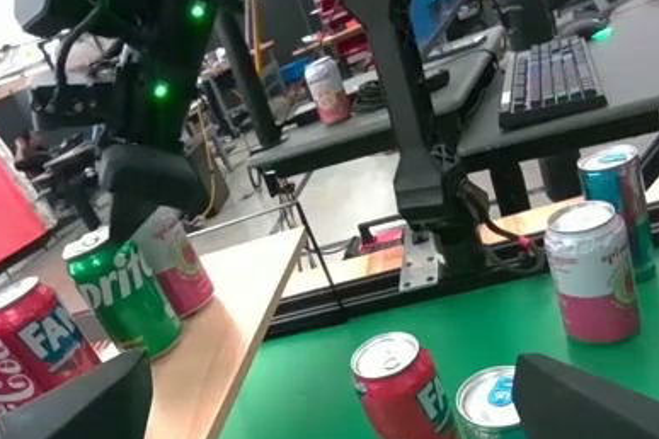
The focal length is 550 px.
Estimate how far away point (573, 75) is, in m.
0.970
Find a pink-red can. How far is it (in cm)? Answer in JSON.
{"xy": [24, 315], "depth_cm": 42.6}
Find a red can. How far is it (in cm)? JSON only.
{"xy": [399, 385], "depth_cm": 40.6}
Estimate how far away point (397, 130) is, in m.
0.626
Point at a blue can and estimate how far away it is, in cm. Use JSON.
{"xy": [610, 174], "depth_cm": 52.0}
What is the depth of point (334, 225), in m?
3.146
